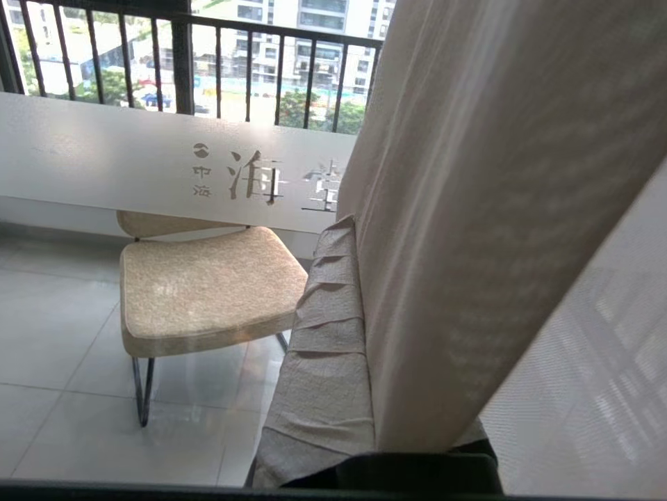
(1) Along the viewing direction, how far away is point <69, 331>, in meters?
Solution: 1.66
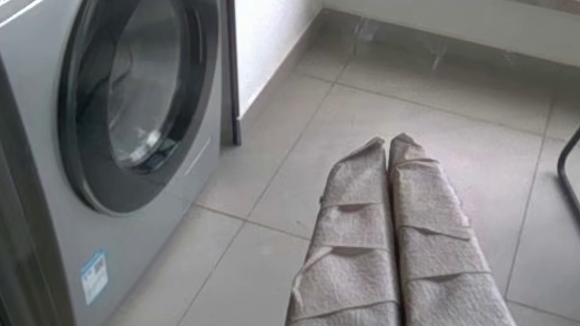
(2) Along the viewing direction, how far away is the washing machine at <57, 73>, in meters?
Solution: 1.00
